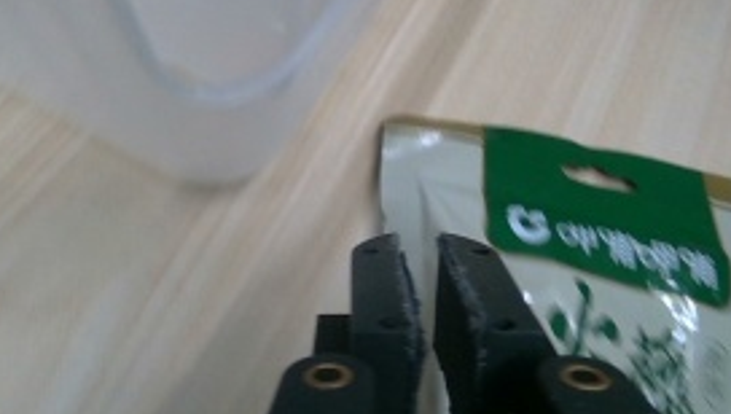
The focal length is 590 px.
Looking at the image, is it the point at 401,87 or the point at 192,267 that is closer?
the point at 192,267

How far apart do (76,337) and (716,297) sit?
0.16 m

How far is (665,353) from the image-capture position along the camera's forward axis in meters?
0.14

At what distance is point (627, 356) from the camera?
131 millimetres

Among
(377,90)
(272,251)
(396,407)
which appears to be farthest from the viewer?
(377,90)

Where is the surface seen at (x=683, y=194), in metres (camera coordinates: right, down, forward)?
(0.094, -0.003, 0.172)

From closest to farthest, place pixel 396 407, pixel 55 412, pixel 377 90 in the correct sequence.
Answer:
pixel 396 407 → pixel 55 412 → pixel 377 90

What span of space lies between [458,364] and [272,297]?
73 millimetres

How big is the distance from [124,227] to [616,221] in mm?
132

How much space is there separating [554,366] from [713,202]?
0.426 ft

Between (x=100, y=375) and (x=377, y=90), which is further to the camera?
(x=377, y=90)

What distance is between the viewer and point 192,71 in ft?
0.57

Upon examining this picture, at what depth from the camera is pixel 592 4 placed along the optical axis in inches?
8.41

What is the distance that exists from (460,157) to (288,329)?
68 mm

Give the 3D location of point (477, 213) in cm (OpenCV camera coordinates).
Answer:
(2.9, 0.2, 15.3)

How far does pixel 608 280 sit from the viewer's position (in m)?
0.14

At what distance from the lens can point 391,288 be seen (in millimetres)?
88

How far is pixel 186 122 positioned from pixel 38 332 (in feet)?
0.21

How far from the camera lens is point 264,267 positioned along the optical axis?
0.15m

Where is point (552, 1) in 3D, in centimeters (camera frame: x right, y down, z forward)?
(6.6, -7.3, 21.1)

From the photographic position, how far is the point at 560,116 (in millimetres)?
189

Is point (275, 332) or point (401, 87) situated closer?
point (275, 332)

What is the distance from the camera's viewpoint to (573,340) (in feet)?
0.42
